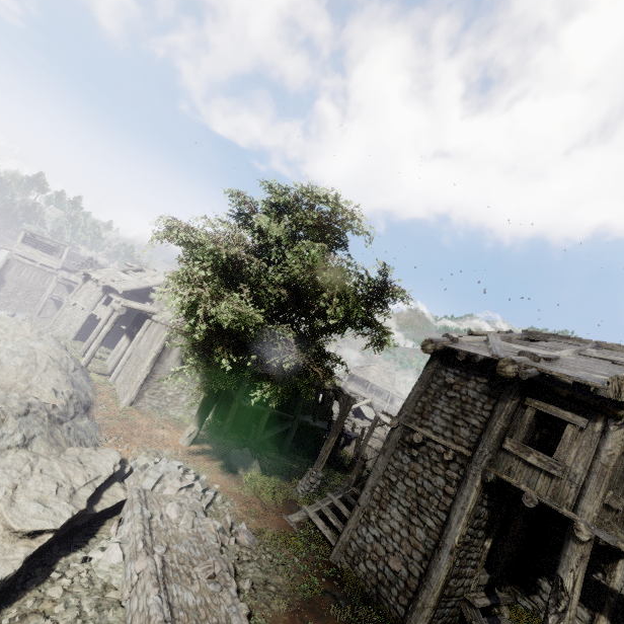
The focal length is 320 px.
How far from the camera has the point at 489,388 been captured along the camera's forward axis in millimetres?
9615

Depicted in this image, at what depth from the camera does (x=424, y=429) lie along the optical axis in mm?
10275

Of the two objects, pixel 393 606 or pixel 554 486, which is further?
pixel 393 606

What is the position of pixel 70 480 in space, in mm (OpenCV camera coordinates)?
(-6230, 4360, 8337)

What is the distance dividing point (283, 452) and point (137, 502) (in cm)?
1410

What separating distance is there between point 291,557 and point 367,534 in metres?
2.36

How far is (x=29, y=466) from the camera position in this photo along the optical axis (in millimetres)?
8005

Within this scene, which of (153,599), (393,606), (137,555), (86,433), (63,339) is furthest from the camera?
(63,339)

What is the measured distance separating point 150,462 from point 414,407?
985cm

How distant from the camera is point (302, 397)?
22.6 m

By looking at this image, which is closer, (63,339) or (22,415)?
(22,415)

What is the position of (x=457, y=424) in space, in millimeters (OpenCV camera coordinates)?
(4319, 3368, 9701)

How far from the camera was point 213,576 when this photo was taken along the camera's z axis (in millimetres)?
7258

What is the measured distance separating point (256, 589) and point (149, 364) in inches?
535

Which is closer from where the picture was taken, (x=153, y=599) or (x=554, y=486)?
(x=153, y=599)

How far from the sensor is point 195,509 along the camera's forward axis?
9.53 m

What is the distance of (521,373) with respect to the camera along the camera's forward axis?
8353 millimetres

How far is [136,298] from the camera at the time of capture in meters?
30.2

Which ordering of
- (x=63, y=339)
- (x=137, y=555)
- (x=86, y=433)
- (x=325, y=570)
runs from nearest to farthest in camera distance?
(x=137, y=555) < (x=325, y=570) < (x=86, y=433) < (x=63, y=339)

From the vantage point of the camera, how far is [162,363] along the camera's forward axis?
1913 cm

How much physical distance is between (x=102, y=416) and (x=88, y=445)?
4356 mm

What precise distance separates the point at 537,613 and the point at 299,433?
17200mm

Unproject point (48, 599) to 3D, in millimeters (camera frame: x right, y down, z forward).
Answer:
(-4916, 5358, 6037)
